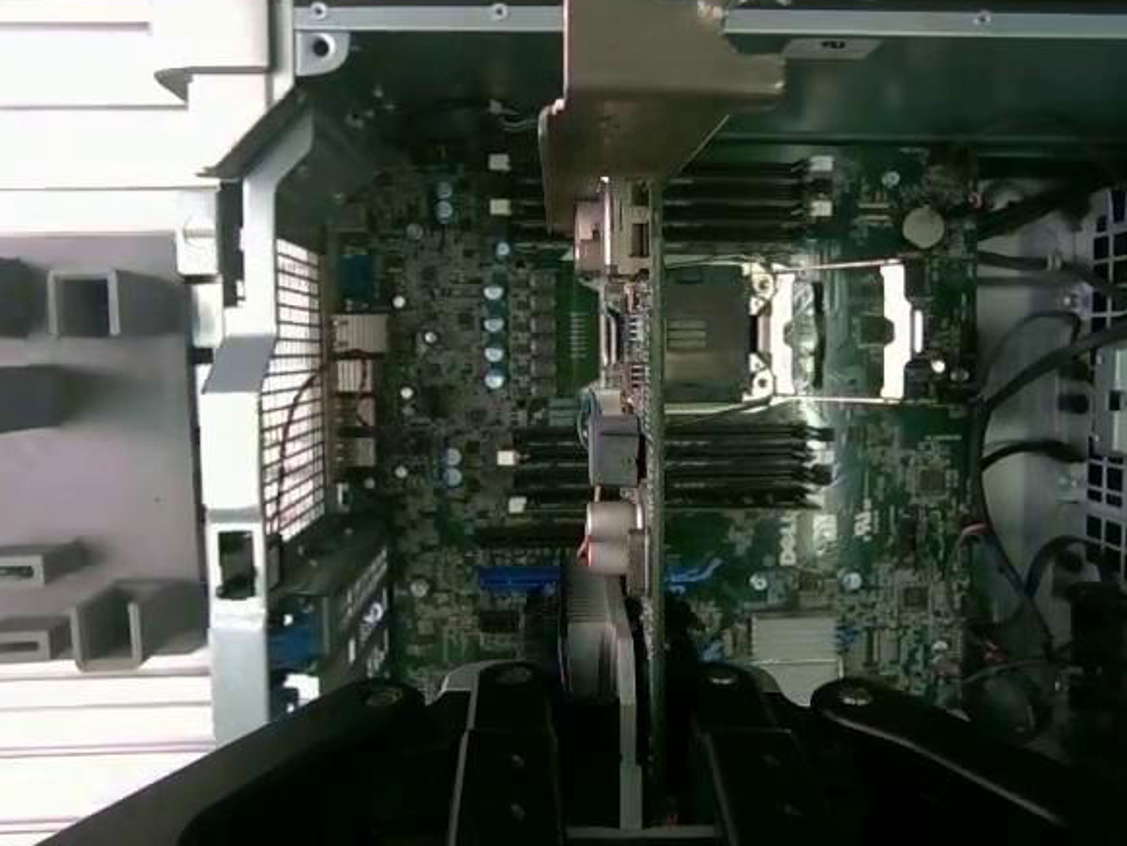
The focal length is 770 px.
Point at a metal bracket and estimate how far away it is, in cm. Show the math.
Pixel: (657, 78)
Endpoints: (564, 88), (775, 98)
Span in pixels = sqrt((775 - 564)^2 + (98 - 88)^2) = 211 px
Real span ≈ 2.4 cm
Depth = focal length * real span / span in pixels = 770 * 2.4 / 211 = 8.8 cm
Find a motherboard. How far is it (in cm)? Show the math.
Pixel: (813, 300)
Endpoints: (338, 415), (963, 425)
Span in pixels = sqrt((963 - 338)^2 + (425 - 415)^2) = 625 px
Real span ≈ 29.9 cm
Depth = focal length * real span / span in pixels = 770 * 29.9 / 625 = 36.8 cm
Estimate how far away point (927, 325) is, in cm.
36.7
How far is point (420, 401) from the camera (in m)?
0.363
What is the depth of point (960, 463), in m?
0.374
